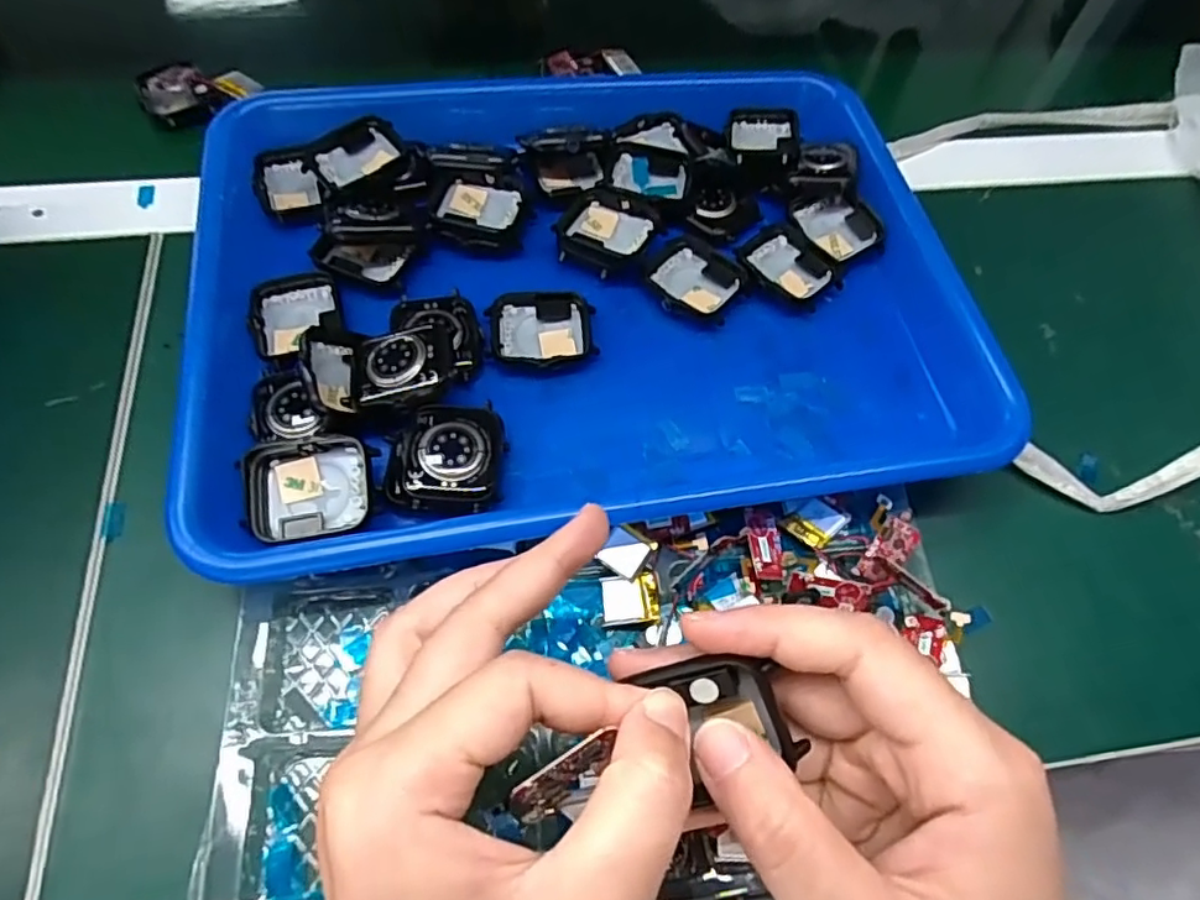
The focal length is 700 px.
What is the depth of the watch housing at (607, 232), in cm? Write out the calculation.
Endpoints: (563, 215), (646, 249)
Real span ≈ 4.2 cm
Span in pixels = √((646 − 563)² + (249 − 215)²) = 90 px
Depth = focal length × real span ÷ span in pixels = 700 × 4.2 ÷ 90 = 32.7 cm
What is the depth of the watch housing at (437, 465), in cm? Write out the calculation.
Endpoints: (389, 459), (503, 459)
Real span ≈ 4.4 cm
Span in pixels = 503 − 389 = 114 px
Depth = focal length × real span ÷ span in pixels = 700 × 4.4 ÷ 114 = 27.0 cm
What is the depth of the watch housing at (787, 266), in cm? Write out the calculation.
Endpoints: (754, 236), (819, 300)
Real span ≈ 4.3 cm
Span in pixels = √((819 − 754)² + (300 − 236)²) = 91 px
Depth = focal length × real span ÷ span in pixels = 700 × 4.3 ÷ 91 = 33.1 cm
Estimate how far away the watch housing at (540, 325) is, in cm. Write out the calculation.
Endpoints: (490, 330), (591, 330)
Real span ≈ 4.5 cm
Span in pixels = 591 − 490 = 101 px
Depth = focal length × real span ÷ span in pixels = 700 × 4.5 ÷ 101 = 31.2 cm
